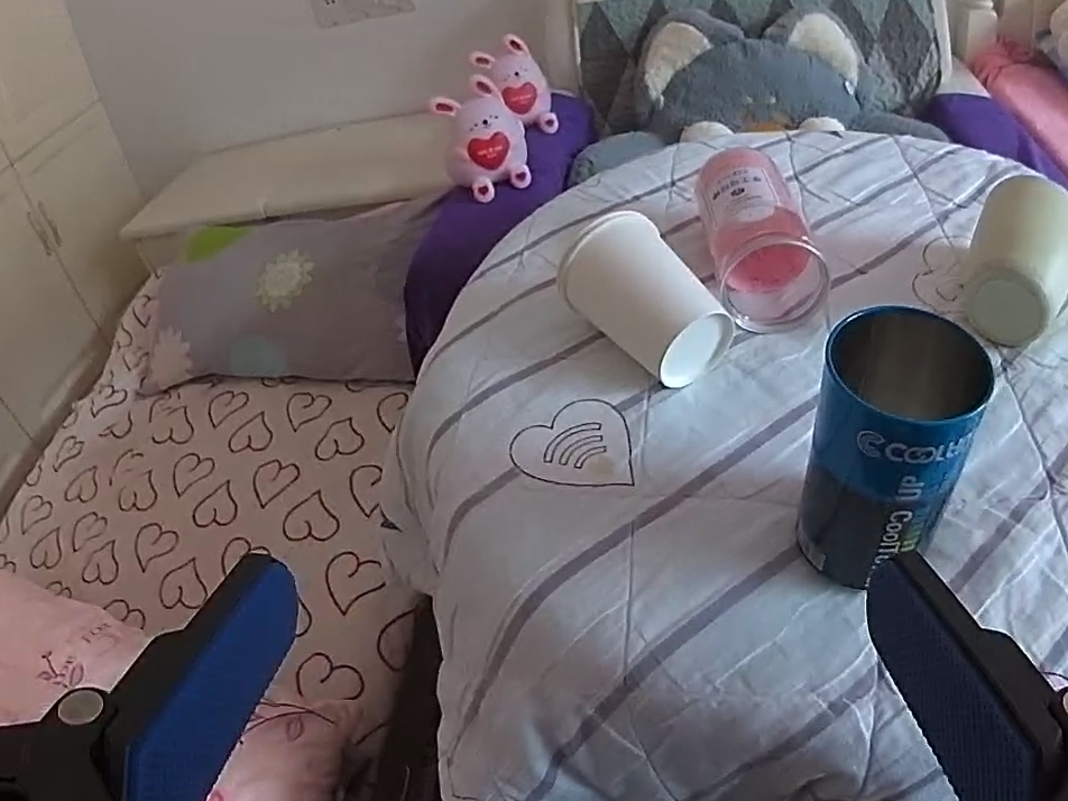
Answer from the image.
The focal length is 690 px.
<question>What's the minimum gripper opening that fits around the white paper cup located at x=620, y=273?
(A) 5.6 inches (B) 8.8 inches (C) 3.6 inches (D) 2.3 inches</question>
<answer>D</answer>
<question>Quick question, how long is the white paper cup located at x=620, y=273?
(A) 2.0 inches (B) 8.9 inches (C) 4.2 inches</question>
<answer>C</answer>
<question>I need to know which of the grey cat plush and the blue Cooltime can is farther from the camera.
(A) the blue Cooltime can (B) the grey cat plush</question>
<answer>B</answer>
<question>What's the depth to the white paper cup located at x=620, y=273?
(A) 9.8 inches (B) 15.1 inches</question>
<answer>B</answer>
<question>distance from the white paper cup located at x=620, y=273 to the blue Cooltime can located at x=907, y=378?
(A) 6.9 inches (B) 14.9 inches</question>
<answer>A</answer>
